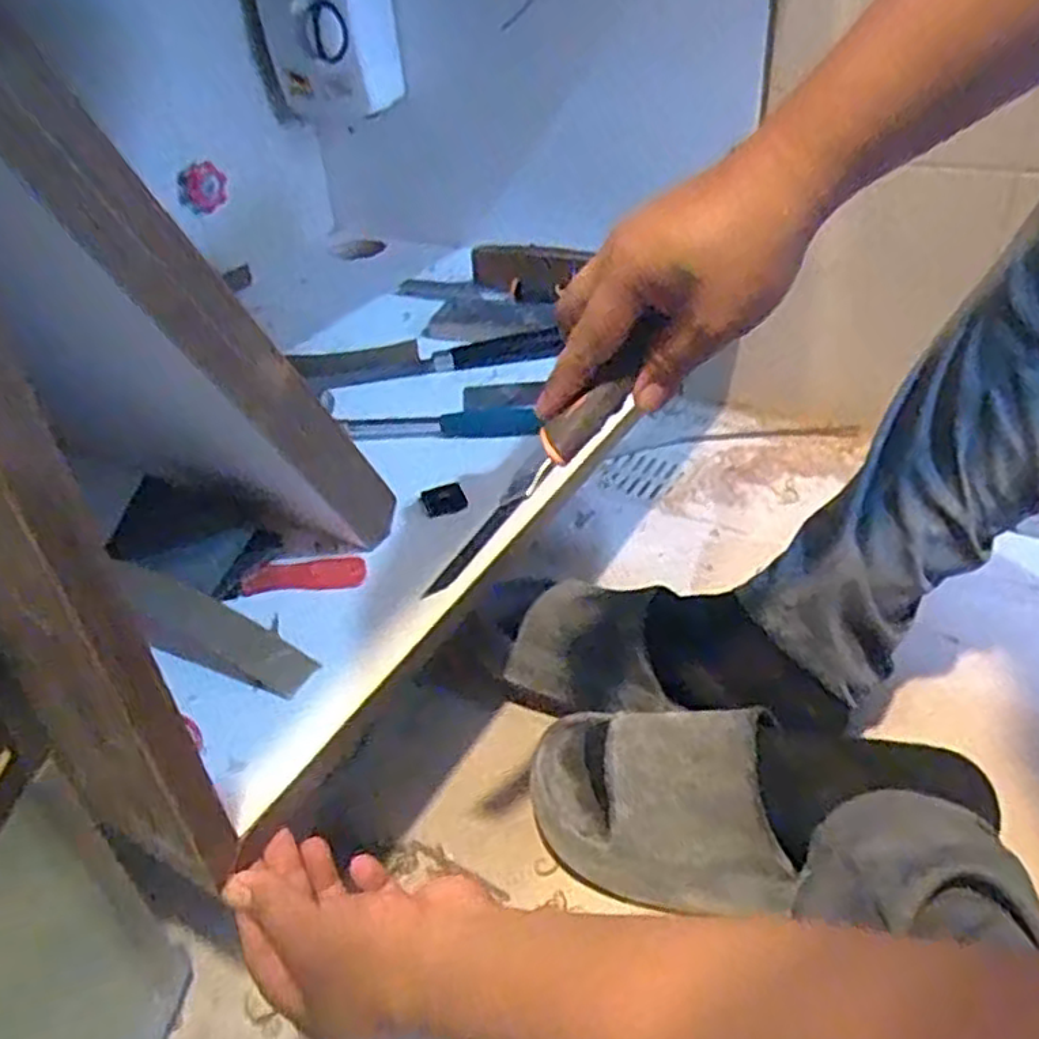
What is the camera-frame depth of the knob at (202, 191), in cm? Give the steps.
Edge pixels: (202, 160), (202, 215)
Actual span across the line of sight ≈ 6.3 cm
Apparent span = 215 - 160 = 55 px
Focal length ≈ 840 px
Depth = focal length × actual span / apparent span = 840 × 6.3 / 55 = 96.2 cm
